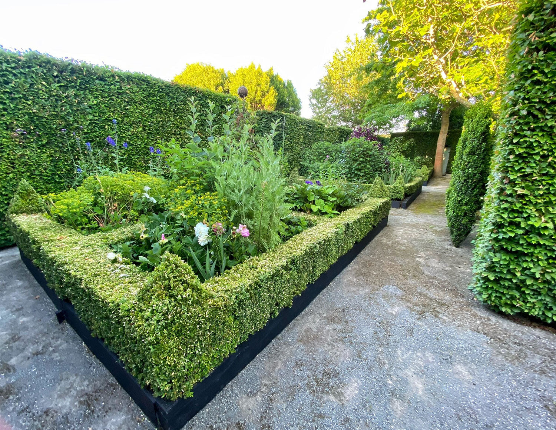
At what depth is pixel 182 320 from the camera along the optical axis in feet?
3.82

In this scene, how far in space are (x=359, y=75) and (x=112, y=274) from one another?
46.3 ft

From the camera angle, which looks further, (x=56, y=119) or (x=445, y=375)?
(x=56, y=119)

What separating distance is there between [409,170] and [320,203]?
5.71 meters

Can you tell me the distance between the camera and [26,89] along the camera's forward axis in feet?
11.1

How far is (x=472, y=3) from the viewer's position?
154 inches

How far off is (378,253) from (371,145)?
4433 millimetres

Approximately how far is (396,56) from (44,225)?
7.38 m

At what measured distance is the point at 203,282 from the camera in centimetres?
191

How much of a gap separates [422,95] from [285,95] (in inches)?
521

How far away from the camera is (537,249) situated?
194 centimetres

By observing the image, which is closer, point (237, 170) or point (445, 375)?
point (445, 375)

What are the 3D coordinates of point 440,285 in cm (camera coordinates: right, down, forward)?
(190, 82, 270)

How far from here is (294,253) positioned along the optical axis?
2.01 meters

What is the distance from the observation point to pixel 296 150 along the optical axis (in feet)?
29.5

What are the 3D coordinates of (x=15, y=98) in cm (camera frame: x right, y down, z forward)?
(-376, -167, 332)

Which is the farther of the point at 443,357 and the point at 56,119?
the point at 56,119

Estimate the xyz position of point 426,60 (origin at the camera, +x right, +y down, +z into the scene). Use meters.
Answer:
(3.28, -3.41, 5.13)

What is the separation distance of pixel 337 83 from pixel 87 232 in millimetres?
20871

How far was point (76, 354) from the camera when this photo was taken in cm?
173

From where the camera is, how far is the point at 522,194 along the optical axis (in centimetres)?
199

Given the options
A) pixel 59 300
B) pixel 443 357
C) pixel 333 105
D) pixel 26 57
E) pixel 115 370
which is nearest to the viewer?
pixel 115 370

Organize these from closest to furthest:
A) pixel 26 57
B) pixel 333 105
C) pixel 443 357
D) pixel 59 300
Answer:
1. pixel 443 357
2. pixel 59 300
3. pixel 26 57
4. pixel 333 105
